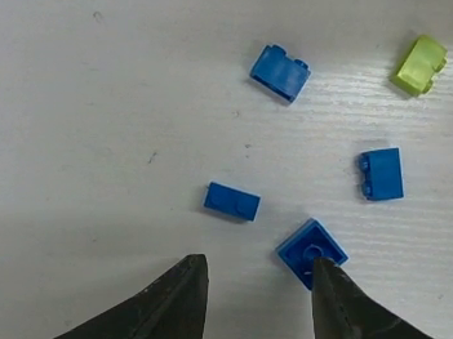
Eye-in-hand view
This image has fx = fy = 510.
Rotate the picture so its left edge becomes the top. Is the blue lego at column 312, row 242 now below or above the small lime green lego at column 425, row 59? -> Above
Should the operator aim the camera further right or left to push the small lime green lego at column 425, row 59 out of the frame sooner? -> Left
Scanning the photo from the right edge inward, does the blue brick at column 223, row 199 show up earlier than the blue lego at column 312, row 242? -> No
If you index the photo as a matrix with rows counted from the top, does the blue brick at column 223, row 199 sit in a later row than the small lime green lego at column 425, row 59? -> Yes
